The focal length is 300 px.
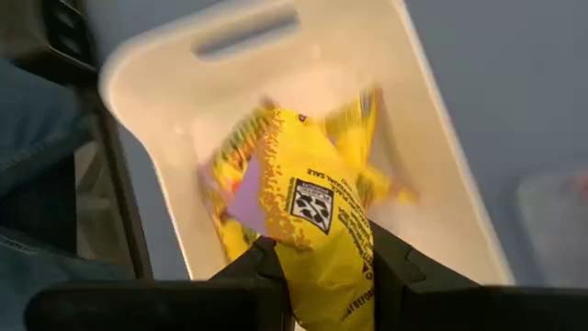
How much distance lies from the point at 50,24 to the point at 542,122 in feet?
1.064

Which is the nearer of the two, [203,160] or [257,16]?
[257,16]

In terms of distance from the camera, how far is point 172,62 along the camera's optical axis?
14.8 centimetres

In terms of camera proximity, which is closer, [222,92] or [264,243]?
[264,243]

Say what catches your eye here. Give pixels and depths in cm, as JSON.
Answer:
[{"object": "yellow candy packet", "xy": [317, 216], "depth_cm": 7.1}]

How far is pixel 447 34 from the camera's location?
0.689ft

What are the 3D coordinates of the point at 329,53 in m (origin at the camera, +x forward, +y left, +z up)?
(0.188, -0.021, 0.072)

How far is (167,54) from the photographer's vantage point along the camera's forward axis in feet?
0.465

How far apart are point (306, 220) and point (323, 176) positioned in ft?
0.048

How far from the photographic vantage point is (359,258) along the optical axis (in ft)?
0.234

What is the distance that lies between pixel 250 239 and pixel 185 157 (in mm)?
66

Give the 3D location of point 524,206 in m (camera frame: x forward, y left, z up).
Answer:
(0.201, -0.154, -0.027)

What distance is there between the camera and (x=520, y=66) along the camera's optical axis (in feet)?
0.678

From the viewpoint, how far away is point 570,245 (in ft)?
0.645

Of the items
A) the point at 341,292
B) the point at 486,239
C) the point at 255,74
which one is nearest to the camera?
the point at 341,292

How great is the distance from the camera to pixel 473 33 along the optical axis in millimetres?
209

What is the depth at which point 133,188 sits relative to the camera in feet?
0.689

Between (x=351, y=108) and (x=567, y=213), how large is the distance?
0.546 feet
